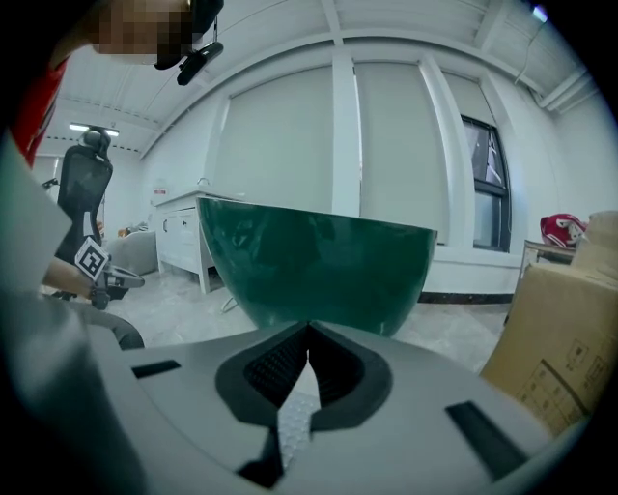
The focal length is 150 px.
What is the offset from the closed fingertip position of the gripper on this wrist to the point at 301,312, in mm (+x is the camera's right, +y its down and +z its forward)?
(-28, 182, 397)

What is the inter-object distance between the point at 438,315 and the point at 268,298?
3.437ft

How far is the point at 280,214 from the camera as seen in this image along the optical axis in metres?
0.436

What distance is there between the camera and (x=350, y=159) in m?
1.008

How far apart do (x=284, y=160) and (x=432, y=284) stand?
1687 millimetres

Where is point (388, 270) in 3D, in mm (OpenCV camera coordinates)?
(252, 72, 440)

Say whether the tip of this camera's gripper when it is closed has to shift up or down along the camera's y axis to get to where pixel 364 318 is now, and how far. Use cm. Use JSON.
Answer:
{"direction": "down", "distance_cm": 20.6}

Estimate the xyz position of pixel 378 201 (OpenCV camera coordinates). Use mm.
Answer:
(550, -385, 1111)

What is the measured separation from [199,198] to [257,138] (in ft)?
4.404

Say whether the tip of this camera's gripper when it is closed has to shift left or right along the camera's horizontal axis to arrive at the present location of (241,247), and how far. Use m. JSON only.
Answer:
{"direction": "left", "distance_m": 0.238}

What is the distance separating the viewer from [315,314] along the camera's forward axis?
0.498m

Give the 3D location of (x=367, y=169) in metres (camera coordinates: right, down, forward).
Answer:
(0.473, -0.663, 1.099)

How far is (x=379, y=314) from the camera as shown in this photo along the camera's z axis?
485 millimetres

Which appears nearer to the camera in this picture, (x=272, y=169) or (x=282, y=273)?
(x=282, y=273)

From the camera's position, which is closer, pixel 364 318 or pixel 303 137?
pixel 364 318

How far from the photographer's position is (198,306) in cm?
76.2

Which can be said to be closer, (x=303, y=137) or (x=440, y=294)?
(x=440, y=294)

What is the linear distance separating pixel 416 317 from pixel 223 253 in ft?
3.607

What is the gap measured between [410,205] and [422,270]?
2.727 feet

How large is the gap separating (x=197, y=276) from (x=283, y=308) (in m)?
1.312

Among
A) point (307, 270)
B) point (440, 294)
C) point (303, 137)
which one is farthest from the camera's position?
point (303, 137)

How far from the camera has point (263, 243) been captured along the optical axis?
0.463 m

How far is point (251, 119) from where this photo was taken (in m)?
1.363

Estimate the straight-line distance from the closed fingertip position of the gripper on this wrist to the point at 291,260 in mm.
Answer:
360

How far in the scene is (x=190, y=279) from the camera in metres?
1.154

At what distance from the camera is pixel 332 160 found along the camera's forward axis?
46.49 inches

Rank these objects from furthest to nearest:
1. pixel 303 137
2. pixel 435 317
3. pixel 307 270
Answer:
pixel 303 137
pixel 435 317
pixel 307 270
